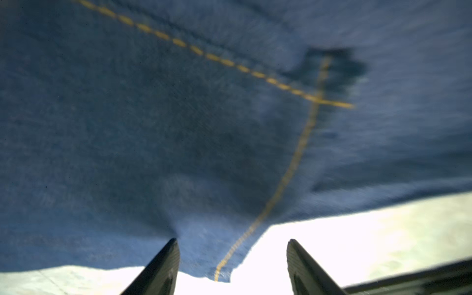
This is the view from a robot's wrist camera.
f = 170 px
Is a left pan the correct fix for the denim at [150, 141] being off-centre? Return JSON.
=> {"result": "yes"}
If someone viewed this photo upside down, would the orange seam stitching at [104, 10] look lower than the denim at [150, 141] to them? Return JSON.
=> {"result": "yes"}
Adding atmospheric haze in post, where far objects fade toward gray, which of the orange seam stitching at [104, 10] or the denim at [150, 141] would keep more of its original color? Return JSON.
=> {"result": "the orange seam stitching"}
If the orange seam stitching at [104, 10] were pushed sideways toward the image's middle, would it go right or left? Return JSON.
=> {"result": "right"}
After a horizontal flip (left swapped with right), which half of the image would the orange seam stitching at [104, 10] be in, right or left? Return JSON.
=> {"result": "right"}
